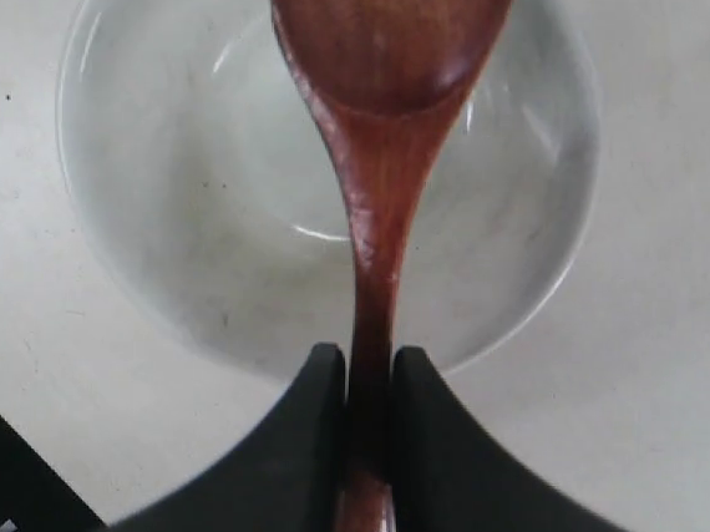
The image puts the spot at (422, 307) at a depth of 0.181 m.
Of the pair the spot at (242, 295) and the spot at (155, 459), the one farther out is the spot at (155, 459).
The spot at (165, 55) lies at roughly 0.161 m from the camera.
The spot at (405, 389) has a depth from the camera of 0.097 m.
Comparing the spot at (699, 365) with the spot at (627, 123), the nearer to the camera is the spot at (627, 123).
